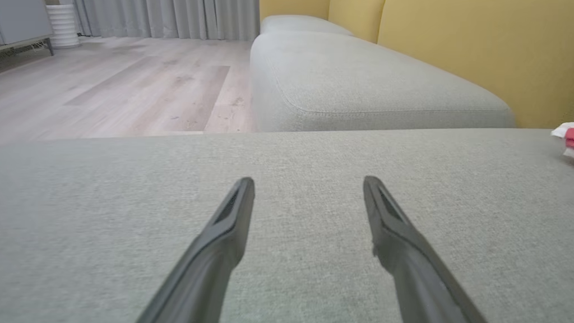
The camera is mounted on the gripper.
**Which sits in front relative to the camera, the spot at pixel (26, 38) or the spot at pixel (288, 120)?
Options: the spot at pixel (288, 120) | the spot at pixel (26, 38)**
the spot at pixel (288, 120)

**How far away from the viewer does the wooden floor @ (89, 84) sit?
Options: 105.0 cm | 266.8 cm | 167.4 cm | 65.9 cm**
167.4 cm

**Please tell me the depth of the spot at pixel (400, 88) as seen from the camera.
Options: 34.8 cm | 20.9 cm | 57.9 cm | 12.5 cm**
57.9 cm

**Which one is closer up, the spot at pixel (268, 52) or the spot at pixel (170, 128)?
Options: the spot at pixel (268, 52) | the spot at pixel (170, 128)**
the spot at pixel (268, 52)

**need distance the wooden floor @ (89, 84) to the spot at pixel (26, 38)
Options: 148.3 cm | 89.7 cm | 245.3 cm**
89.7 cm

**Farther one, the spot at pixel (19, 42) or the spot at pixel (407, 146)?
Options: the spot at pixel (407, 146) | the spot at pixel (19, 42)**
the spot at pixel (19, 42)

